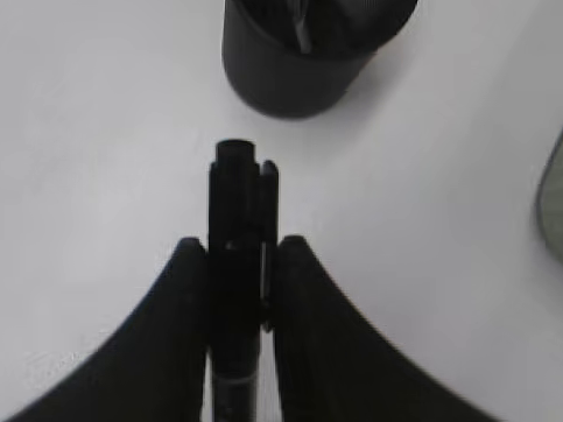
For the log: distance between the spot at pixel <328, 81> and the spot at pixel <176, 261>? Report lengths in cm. Roughly 15.6 cm
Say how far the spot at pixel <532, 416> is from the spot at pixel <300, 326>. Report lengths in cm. Roughly 27.5 cm
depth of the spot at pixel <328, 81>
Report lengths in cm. Roughly 24.1 cm
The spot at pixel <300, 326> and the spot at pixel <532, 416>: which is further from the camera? The spot at pixel <532, 416>
